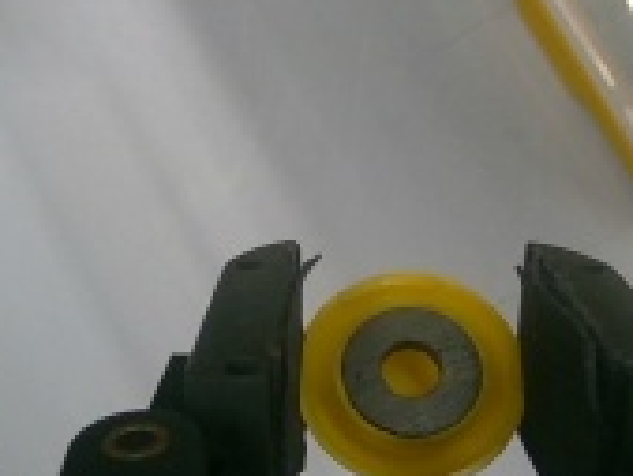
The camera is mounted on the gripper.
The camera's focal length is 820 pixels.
Prompt: Let me know the depth of the spot at pixel (x=511, y=267).
A. 64.3 cm
B. 108.9 cm
C. 38.0 cm
Response: C. 38.0 cm

Prompt: Is the spot at pixel (x=365, y=234) in excess of 15 cm from the lens?
A. No
B. Yes
Response: B. Yes

Prompt: Depth of the spot at pixel (x=162, y=200) from the viewer?
A. 57.9 cm
B. 86.6 cm
C. 38.7 cm
D. 129.6 cm
Response: C. 38.7 cm

Prompt: Are the camera and the spot at pixel (x=417, y=121) separated by more than 50 cm?
A. No
B. Yes
Response: A. No

Prompt: I need to know if the spot at pixel (x=406, y=256) is closer than 20 cm to the camera.
A. Yes
B. No
Response: B. No

Prompt: Checking: how far is the spot at pixel (x=391, y=421) from my camera right now?
A. 4.3 cm
B. 9.5 cm
C. 14.1 cm
D. 6.4 cm
Response: B. 9.5 cm

Prompt: Estimate how far from the lens the spot at pixel (x=432, y=384) is.
A. 5.5 cm
B. 17.2 cm
C. 9.7 cm
Response: C. 9.7 cm

Prompt: distance the spot at pixel (x=406, y=256) and the spot at pixel (x=417, y=121)
A. 10.0 cm
B. 6.5 cm
C. 15.4 cm
D. 23.6 cm
Response: B. 6.5 cm

